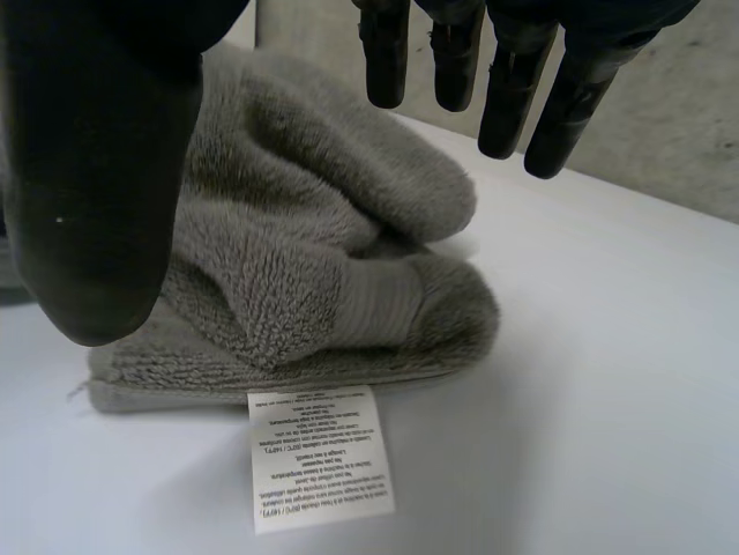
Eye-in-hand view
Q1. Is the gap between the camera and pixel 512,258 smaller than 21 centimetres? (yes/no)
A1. no

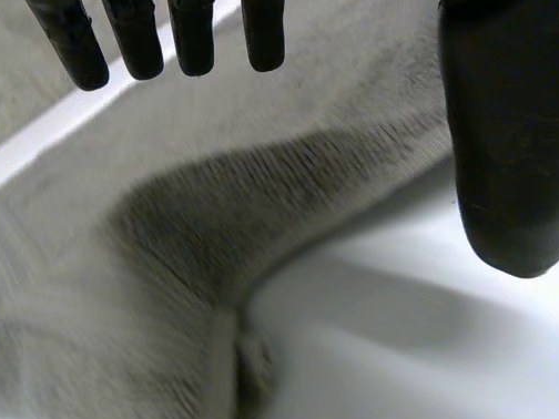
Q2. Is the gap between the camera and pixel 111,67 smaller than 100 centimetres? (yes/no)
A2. yes

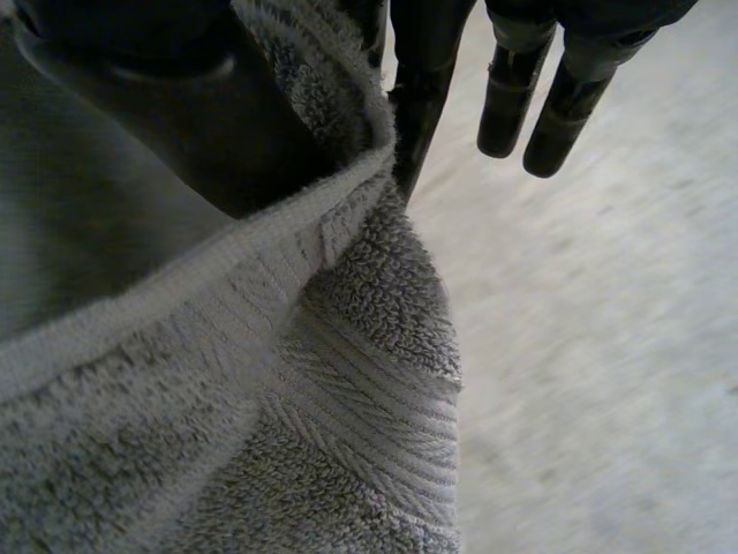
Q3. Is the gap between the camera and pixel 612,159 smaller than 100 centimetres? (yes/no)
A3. yes

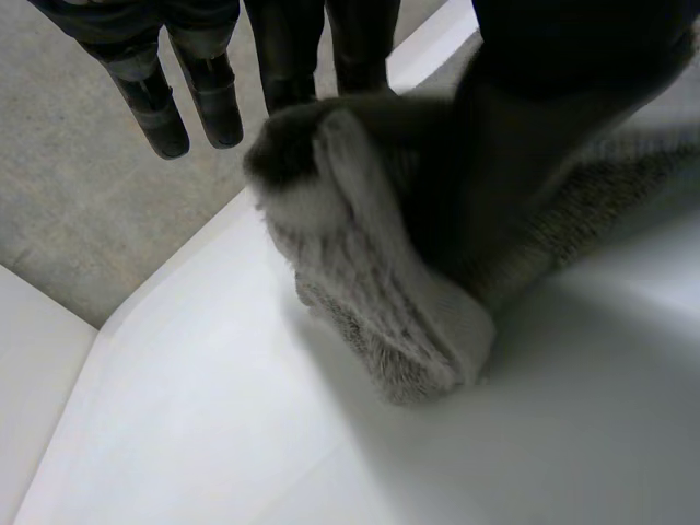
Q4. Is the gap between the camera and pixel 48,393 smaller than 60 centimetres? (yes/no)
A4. yes

